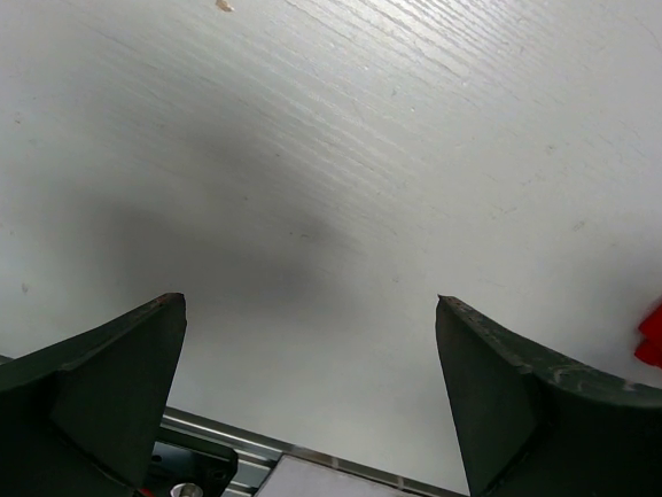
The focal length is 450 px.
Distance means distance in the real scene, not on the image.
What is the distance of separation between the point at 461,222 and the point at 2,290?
233 millimetres

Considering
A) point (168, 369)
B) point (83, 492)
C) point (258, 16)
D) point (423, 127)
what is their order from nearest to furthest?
point (83, 492) < point (168, 369) < point (258, 16) < point (423, 127)

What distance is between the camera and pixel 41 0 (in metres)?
0.169

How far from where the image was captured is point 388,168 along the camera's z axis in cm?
21.2

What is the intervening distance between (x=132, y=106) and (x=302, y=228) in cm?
9.2

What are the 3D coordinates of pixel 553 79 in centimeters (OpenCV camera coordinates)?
(9.9, -7.5, 20.1)

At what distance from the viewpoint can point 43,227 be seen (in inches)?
8.19

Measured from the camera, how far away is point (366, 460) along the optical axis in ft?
0.988

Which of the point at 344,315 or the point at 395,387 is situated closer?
the point at 344,315

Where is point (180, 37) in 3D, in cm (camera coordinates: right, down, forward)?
(-6.0, -8.4, 17.9)

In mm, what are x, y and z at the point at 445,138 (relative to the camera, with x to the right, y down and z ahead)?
(53, -51, 209)

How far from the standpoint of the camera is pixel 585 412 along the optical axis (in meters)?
0.063

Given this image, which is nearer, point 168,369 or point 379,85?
point 168,369

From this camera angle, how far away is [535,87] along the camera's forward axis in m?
0.202

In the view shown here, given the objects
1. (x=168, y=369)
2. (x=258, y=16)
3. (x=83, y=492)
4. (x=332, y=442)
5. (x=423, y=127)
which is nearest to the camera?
(x=83, y=492)

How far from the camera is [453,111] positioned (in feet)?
0.668

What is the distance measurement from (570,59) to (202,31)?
6.21 inches

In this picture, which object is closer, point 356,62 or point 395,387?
point 356,62

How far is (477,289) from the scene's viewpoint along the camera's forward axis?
0.248 meters

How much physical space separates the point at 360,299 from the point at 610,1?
0.173 meters

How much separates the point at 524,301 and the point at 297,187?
5.69 inches

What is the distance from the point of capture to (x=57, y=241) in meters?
0.212

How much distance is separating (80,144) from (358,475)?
26.2 centimetres
